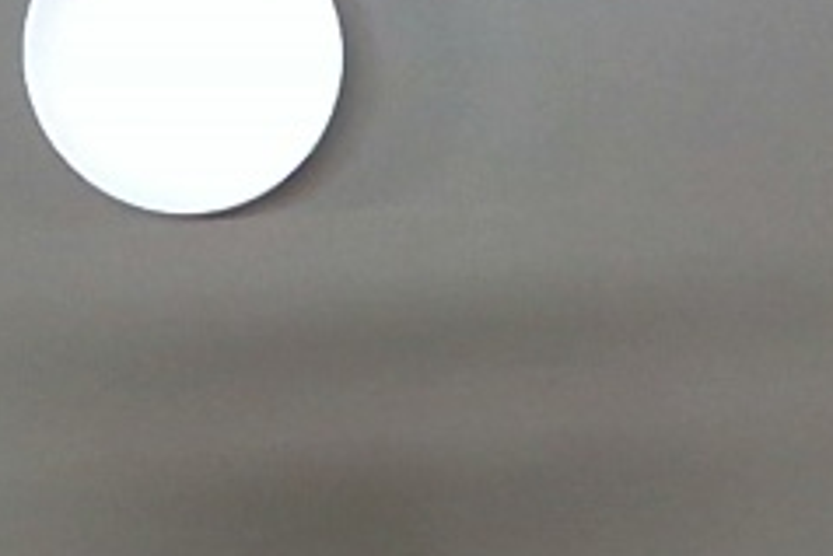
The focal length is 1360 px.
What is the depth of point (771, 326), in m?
0.566
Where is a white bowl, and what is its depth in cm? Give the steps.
Position in the image: (187, 47)
Edges: (26, 54), (341, 54)
Apparent size = 341 - 26 = 315 px
Actual size ≈ 12.0 cm
Depth = focal length · actual size / apparent size = 1360 · 12.0 / 315 = 51.8 cm
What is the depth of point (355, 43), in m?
0.551
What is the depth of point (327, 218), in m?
0.560
